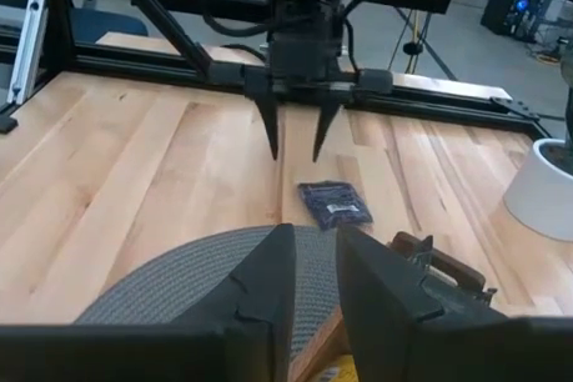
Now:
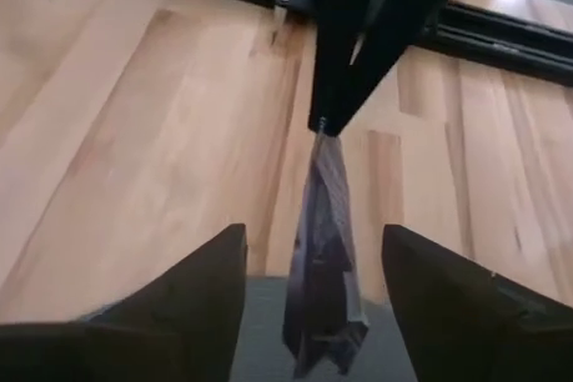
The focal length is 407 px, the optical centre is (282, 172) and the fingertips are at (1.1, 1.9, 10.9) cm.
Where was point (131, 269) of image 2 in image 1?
[199, 230]
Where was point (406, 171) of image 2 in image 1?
[363, 174]
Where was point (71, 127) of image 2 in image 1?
[148, 164]
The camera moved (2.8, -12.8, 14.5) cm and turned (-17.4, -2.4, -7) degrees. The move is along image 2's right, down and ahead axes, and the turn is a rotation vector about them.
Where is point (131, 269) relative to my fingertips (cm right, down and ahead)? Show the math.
Match in image 1: (199, 230)
Lens distortion: small
With the camera's turn undone = (199, 230) rotated by (17.4, 2.4, 7) degrees = (217, 96)
Parallax in y = 96 - 269 = -173 px
Pixels from centre = 96 - 172 = -76 px
Depth = (focal length * move down - pixels from centre * move ahead) / parallax = (407 * (-12.8) - (-76) * 14.5) / (-173) = (-5209.6 - (-1102)) / (-173) = -4107.6 / (-173) = 23.7 cm
Right of the camera = (x - centre x) * depth / focal length = (131 - 282) * 23.7 / 407 = -8.8 cm
Down from the camera = (y - centre y) * depth / focal length = (269 - 172) * 23.7 / 407 = 5.6 cm
Offset = (right, down, depth) - fingertips = (-8.8, 5.6, 23.7) - (1.1, 1.9, 10.9) = (-9.9, 3.7, 12.8) cm
Is that point where the fingertips would close? no
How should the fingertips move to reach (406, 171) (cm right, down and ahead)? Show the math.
Match in image 1: (363, 174)
Lens distortion: small
With the camera's turn undone = (363, 174) rotated by (17.4, 2.4, 7) degrees = (392, 58)
Parallax in y = 58 - 171 = -113 px
Pixels from centre = 58 - 172 = -114 px
Depth = (focal length * move down - pixels from centre * move ahead) / parallax = (407 * (-12.8) - (-114) * 14.5) / (-113) = (-5209.6 - (-1653)) / (-113) = -3556.6 / (-113) = 31.5 cm
Right of the camera = (x - centre x) * depth / focal length = (406 - 282) * 31.5 / 407 = 9.6 cm
Down from the camera = (y - centre y) * depth / focal length = (171 - 172) * 31.5 / 407 = -0.1 cm
Offset = (right, down, depth) - fingertips = (9.6, -0.1, 31.5) - (1.1, 1.9, 10.9) = (8.5, -2.0, 20.6) cm
Is that point where the fingertips would close? no
